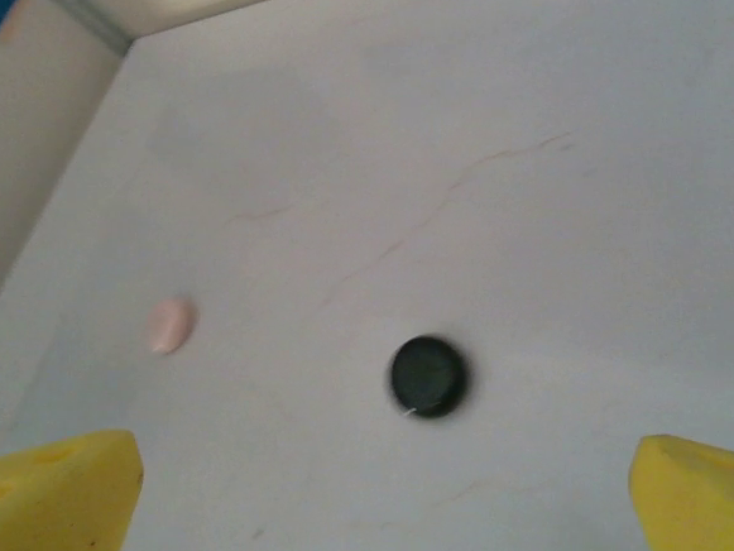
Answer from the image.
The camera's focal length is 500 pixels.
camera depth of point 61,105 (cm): 77.2
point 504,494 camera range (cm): 25.3
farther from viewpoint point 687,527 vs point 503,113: point 503,113
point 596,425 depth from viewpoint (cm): 24.4
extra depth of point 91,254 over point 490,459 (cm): 31.3
